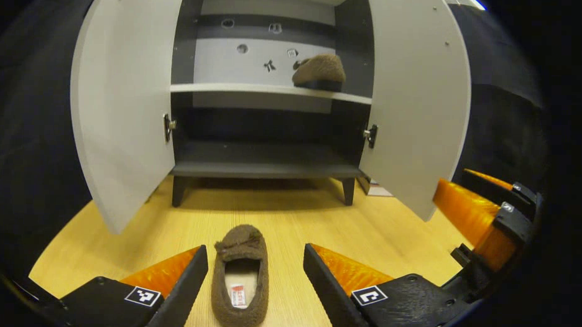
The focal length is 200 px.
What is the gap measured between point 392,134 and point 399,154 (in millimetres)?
47

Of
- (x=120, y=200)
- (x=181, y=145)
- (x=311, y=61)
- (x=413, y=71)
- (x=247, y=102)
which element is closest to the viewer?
(x=120, y=200)

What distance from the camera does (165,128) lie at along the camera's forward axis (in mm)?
308

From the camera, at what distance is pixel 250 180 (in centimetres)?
55.3

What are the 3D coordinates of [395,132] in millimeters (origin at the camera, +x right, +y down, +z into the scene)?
(201, -66, 337)

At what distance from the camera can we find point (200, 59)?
54.1cm

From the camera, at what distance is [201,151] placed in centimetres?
44.9

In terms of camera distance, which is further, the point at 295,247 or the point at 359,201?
the point at 359,201

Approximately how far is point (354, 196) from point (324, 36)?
0.64 metres

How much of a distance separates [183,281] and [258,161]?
1.182 ft

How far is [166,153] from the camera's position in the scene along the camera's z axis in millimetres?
316

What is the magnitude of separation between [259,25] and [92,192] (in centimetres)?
72.3

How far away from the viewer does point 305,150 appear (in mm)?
549

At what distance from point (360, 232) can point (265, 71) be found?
0.62 meters

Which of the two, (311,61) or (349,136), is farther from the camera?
(349,136)

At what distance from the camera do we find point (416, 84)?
0.27m

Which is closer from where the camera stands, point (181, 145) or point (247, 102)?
point (181, 145)

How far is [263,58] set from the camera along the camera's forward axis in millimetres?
595

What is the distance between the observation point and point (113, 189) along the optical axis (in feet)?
0.51

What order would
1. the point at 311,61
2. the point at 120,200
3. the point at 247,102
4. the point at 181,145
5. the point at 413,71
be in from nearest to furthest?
1. the point at 120,200
2. the point at 413,71
3. the point at 311,61
4. the point at 181,145
5. the point at 247,102

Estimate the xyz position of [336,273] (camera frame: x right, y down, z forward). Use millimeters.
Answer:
(30, 74, 100)

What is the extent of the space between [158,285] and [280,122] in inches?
23.41

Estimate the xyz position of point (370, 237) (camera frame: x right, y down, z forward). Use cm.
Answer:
(17.3, 17.3, 37.0)
